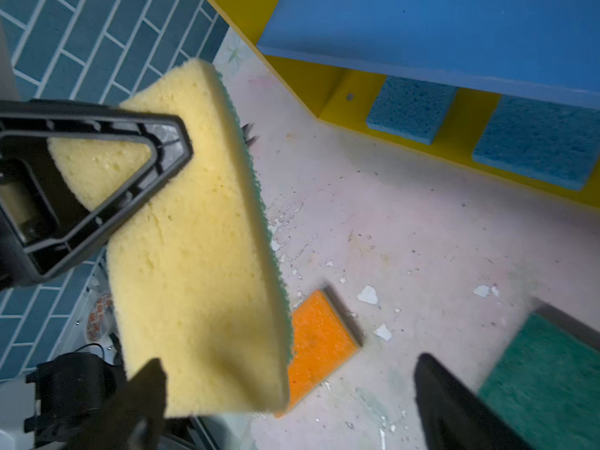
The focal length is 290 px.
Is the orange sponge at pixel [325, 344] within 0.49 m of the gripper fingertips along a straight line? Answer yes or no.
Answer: Yes
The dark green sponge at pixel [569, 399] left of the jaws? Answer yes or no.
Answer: No
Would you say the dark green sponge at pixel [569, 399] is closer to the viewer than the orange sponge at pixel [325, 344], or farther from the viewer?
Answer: closer
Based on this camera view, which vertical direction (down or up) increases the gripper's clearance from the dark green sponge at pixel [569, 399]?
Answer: up
